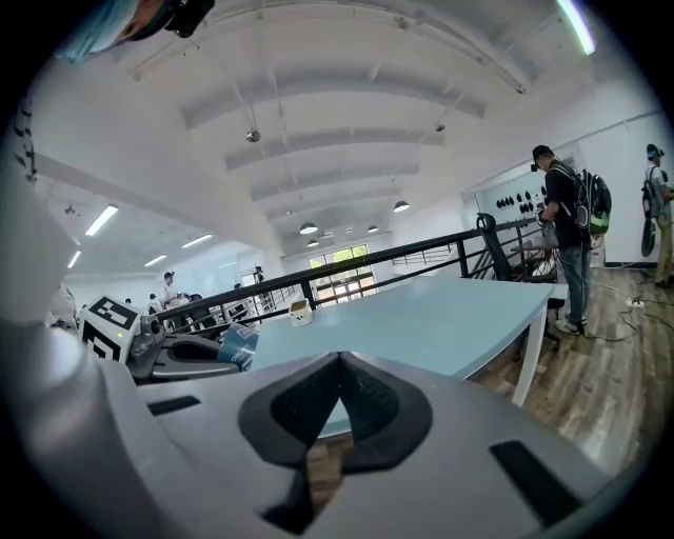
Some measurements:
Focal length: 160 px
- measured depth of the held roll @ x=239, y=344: 18 centimetres
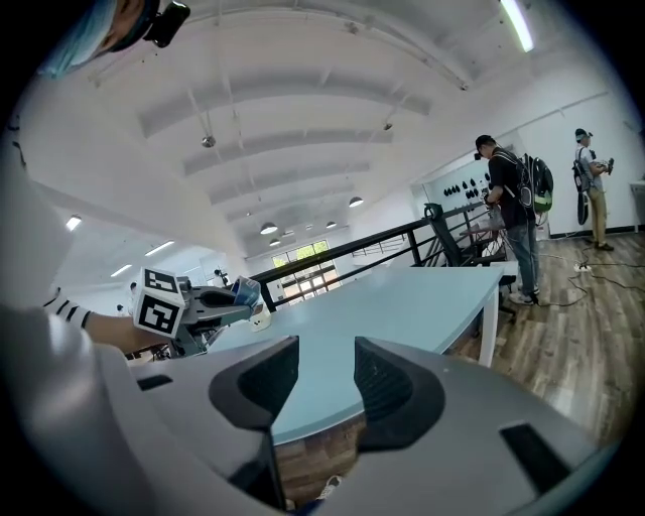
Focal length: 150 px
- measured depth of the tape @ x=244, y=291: 30 centimetres
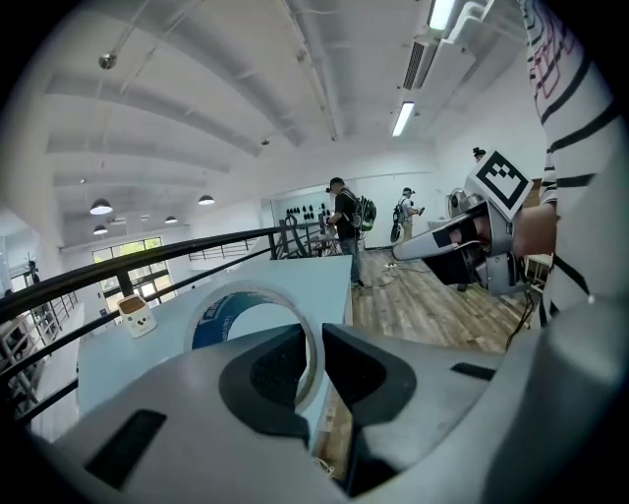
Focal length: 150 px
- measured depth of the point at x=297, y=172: 452 centimetres
